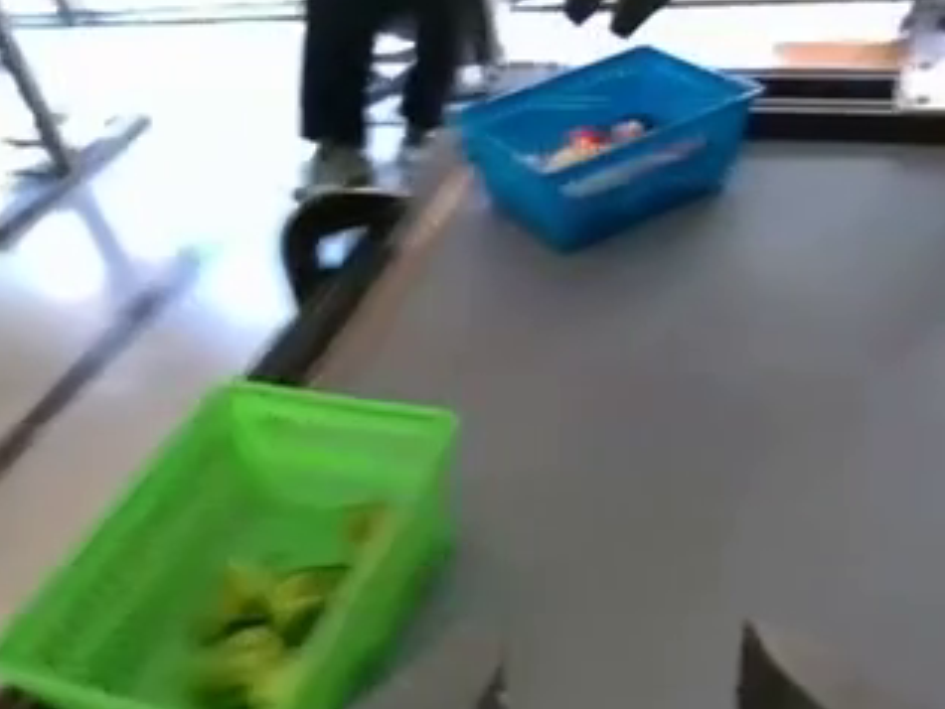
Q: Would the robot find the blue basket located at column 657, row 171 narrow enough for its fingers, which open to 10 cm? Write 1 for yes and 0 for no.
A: 0
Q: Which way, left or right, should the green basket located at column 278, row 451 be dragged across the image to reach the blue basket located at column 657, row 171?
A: right
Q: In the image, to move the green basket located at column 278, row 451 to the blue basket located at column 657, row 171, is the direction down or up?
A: up
